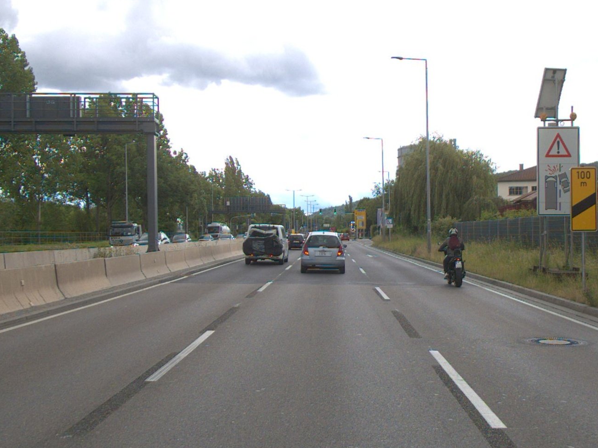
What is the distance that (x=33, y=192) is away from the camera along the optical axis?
79984 millimetres

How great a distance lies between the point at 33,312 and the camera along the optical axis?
1383 cm

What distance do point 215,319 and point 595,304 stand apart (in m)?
7.61

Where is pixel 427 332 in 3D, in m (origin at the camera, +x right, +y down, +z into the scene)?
(2.05, 1.65, 11.73)

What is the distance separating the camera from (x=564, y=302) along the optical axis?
16401 mm

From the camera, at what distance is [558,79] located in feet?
71.1

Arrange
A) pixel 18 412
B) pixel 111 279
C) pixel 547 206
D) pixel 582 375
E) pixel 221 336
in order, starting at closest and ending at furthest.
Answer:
pixel 18 412 < pixel 582 375 < pixel 221 336 < pixel 111 279 < pixel 547 206

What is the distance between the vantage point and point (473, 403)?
6822 millimetres

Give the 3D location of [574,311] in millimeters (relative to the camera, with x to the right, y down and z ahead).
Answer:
(5677, 1717, 15033)

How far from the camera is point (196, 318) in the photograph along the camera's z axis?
13.6 metres

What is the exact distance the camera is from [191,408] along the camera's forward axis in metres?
6.63

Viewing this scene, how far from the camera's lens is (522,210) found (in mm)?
40339

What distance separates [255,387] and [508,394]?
2.53 m

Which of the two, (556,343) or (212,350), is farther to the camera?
(556,343)

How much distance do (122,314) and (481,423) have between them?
942 cm

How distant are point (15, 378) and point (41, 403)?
1325mm

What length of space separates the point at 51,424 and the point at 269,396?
196 centimetres

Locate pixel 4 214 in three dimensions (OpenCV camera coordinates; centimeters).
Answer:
(-2912, -85, 7640)

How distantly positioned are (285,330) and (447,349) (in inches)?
115

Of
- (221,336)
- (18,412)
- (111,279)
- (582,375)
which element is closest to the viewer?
(18,412)

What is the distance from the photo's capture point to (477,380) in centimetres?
784

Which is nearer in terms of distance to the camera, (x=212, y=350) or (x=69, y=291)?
(x=212, y=350)

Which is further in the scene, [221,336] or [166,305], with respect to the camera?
[166,305]
